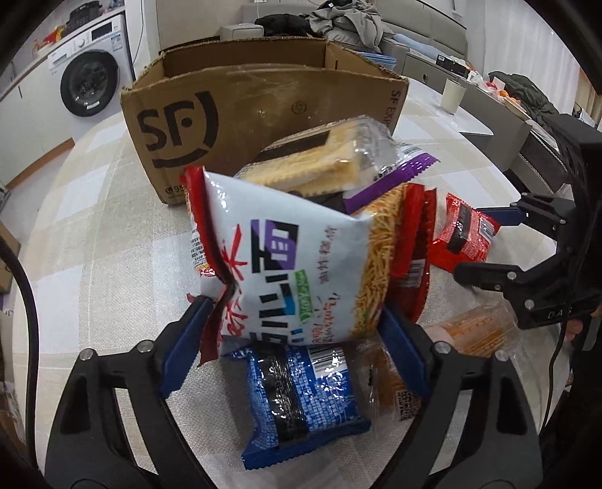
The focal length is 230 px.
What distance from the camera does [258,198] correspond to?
72mm

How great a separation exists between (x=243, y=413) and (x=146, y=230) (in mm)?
158

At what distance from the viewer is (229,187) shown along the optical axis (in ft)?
0.242

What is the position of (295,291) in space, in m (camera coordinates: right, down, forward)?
(0.001, 0.019, 0.081)

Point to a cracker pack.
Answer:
(320, 158)

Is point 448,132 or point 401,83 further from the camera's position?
point 448,132

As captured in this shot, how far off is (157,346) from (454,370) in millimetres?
97

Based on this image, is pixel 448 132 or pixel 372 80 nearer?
pixel 372 80

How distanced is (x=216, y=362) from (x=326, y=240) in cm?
10.1

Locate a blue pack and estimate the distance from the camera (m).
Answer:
[301,395], 0.084 m

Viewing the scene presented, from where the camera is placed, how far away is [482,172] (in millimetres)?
276

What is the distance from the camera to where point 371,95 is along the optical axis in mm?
129

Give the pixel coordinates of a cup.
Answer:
(452, 96)

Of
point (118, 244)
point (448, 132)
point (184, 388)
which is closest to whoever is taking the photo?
point (184, 388)

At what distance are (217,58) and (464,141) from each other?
450 millimetres

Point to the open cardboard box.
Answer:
[263, 113]

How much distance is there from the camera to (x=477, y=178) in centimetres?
26.1

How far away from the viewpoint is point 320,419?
0.077 metres

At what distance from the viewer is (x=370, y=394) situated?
109 millimetres

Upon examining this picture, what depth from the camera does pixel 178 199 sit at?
0.582 feet

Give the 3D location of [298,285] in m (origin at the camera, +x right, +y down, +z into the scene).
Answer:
(0.001, 0.017, 0.080)

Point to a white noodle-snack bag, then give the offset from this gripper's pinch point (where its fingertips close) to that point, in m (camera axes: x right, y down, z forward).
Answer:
(301, 263), offset (0.003, -0.026, -0.054)
